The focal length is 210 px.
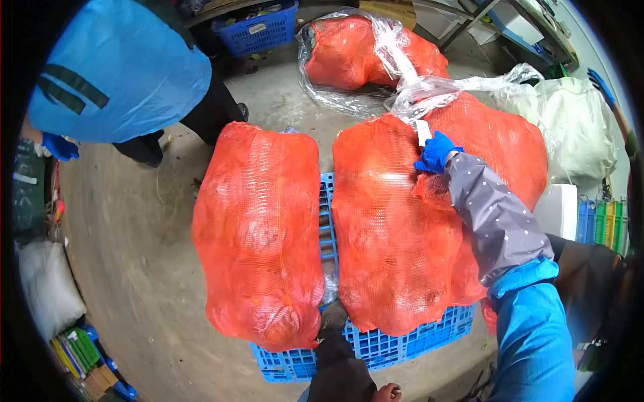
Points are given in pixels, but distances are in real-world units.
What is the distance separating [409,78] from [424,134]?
0.333 meters

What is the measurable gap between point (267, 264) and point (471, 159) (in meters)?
0.498

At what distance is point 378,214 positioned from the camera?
1.834 ft

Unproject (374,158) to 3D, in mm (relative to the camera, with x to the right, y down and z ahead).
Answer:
(131, -132, 563)

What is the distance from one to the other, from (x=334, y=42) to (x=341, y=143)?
1.416ft

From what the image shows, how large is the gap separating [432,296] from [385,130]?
0.524 meters

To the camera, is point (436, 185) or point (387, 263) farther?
point (387, 263)

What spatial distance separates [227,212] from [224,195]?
0.149ft

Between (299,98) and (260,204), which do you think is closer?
(260,204)

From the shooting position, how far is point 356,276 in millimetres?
609

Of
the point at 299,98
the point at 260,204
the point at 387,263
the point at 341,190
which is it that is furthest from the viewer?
the point at 299,98

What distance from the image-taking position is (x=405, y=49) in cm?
63.1

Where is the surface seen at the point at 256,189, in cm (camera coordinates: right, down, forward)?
(-18.0, -3.8, 49.9)

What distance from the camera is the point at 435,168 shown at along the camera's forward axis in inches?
15.59

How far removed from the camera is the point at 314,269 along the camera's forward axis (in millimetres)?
612

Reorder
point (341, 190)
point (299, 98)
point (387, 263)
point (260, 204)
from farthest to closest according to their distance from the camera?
point (299, 98) → point (341, 190) → point (387, 263) → point (260, 204)

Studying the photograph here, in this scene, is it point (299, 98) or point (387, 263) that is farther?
point (299, 98)

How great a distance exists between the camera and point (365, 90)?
87.0 centimetres

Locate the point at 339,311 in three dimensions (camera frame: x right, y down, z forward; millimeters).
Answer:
(42, 398, 703)

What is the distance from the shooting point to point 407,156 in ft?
1.796

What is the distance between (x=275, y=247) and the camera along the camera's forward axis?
1.617 ft

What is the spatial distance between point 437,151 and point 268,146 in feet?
1.382

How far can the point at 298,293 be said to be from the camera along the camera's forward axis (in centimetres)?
57.2
